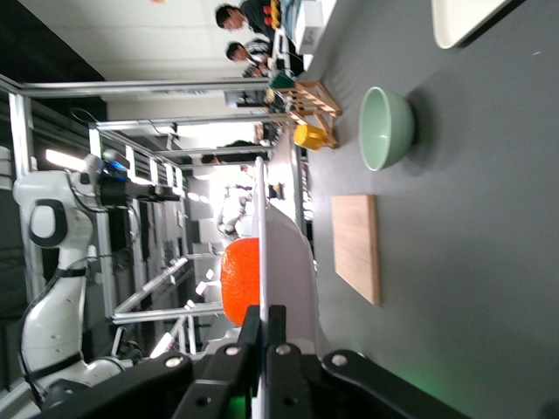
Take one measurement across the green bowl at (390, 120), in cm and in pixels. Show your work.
Physical size ≈ 11.3 cm
Opposite edges: (386, 90), (386, 167)
Apparent size = 167 − 90 = 77 px
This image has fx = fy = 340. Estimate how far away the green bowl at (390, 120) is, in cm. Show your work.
Distance from the camera = focal length × physical size / apparent size = 340 × 11.3 / 77 = 49.9 cm
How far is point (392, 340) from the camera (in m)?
0.668
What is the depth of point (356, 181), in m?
0.828
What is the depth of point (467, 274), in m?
0.416
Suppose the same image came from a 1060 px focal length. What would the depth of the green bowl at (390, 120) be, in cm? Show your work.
Distance from the camera = focal length × physical size / apparent size = 1060 × 11.3 / 77 = 155.6 cm
